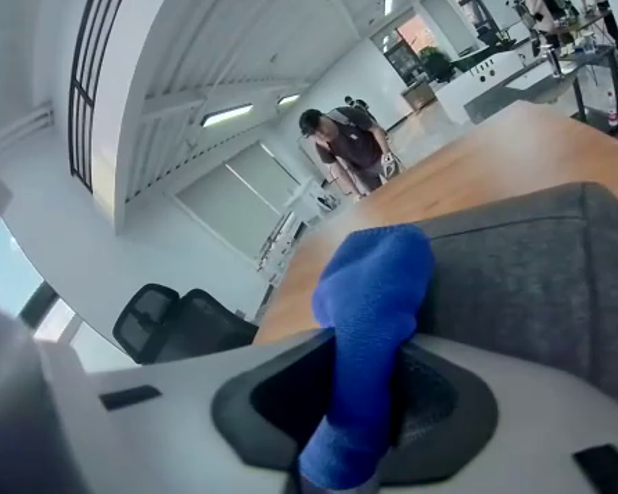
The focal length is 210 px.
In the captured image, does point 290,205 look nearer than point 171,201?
No

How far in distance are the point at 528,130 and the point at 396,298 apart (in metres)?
0.547

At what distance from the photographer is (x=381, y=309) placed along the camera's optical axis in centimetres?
9.0

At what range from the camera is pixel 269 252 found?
438.5 centimetres

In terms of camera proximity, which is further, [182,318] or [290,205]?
[290,205]

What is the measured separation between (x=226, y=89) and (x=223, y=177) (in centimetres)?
226.2

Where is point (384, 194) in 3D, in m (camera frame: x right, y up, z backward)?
(0.241, 0.170, -0.629)

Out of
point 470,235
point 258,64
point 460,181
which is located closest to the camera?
point 470,235

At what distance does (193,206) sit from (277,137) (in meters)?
3.230

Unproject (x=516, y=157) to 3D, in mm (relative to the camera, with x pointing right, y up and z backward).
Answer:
(408, 178, -268)

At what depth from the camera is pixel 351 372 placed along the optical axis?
0.285 feet

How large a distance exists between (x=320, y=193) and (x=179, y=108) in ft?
11.336

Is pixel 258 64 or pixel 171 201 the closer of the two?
pixel 258 64

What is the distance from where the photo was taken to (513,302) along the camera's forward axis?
0.256 ft

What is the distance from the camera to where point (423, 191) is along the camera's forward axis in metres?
0.467

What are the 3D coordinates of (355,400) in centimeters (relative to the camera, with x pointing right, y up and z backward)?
(1.8, -7.2, -8.5)

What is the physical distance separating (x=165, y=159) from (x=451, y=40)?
700.8 cm

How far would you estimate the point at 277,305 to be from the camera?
724mm

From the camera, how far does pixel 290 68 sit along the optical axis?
11.954ft

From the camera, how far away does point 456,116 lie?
2629 mm

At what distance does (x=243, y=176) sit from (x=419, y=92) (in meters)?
5.168

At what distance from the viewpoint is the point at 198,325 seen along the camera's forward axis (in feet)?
3.186

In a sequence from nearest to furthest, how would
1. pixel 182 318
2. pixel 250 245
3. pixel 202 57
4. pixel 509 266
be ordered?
1. pixel 509 266
2. pixel 182 318
3. pixel 202 57
4. pixel 250 245
